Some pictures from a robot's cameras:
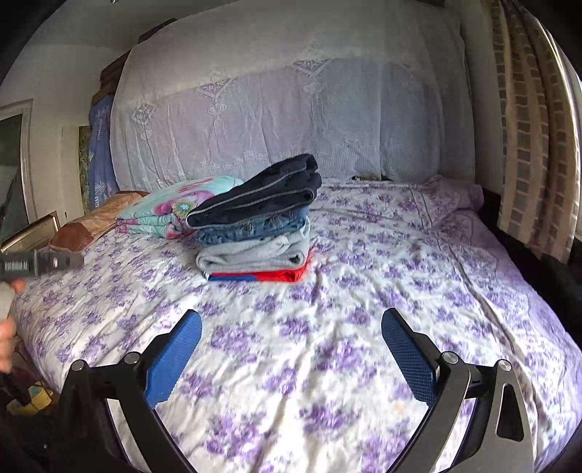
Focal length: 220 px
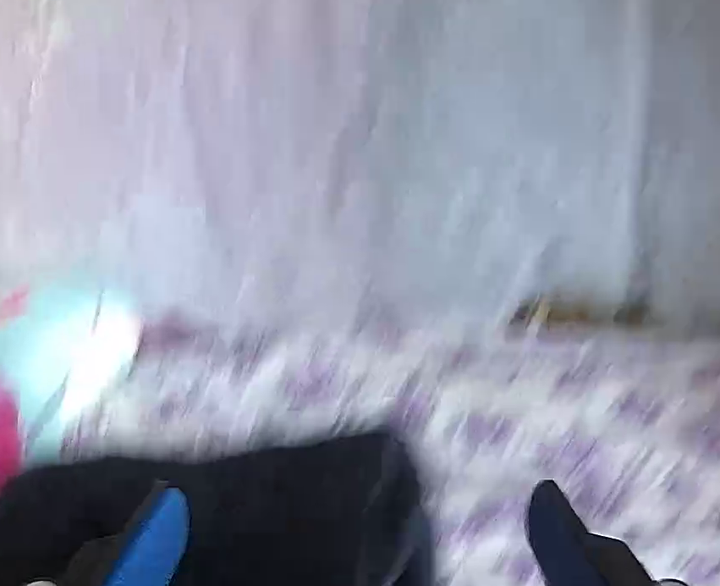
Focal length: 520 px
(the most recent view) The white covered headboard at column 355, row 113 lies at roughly 53.1 cm from the camera.
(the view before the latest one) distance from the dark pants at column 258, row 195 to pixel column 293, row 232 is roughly 10.0 cm
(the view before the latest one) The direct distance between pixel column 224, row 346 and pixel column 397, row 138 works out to 85.3 cm.
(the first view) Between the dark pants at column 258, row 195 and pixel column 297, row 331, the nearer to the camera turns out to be pixel column 297, row 331.
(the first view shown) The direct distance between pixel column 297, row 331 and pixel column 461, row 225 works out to 66.4 cm.
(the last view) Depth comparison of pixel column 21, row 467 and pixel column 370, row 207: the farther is pixel column 370, row 207.
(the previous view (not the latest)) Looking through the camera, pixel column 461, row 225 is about 60.4 cm away.
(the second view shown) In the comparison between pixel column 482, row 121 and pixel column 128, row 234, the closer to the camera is pixel column 482, row 121.
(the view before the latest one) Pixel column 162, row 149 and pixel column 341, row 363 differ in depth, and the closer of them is pixel column 341, row 363.
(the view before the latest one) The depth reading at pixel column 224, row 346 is 29.4 cm.
